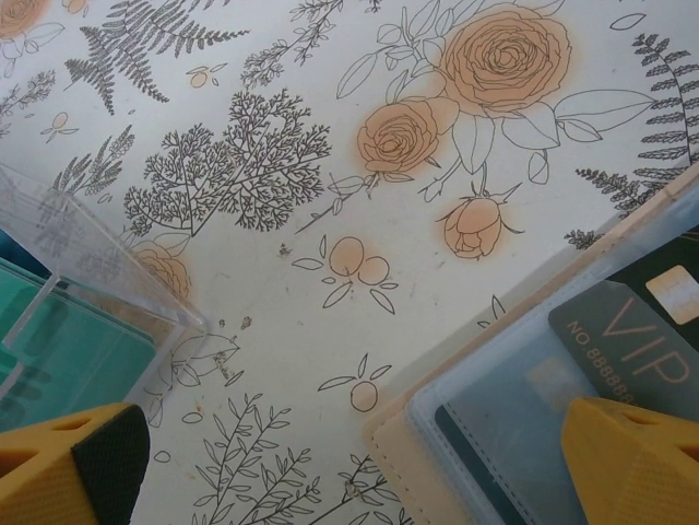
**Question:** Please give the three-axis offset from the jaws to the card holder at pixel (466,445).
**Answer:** Right: 0.028m, down: 0.014m, forward: 0.006m

